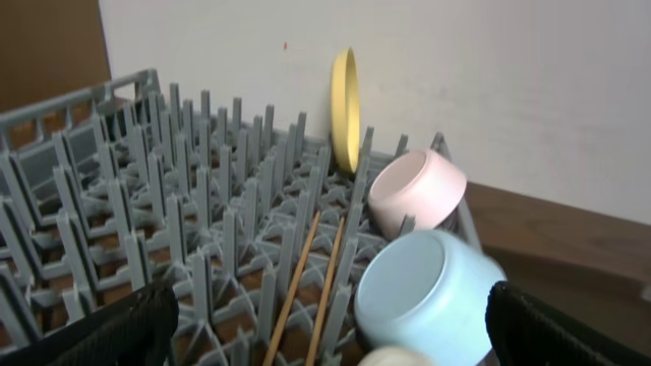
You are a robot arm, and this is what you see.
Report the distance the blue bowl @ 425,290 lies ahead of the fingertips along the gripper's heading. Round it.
0.10m more.

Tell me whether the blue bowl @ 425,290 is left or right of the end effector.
Should be right.

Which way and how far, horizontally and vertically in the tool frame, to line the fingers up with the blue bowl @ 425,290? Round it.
Move the gripper 0.07m right and 0.09m down.

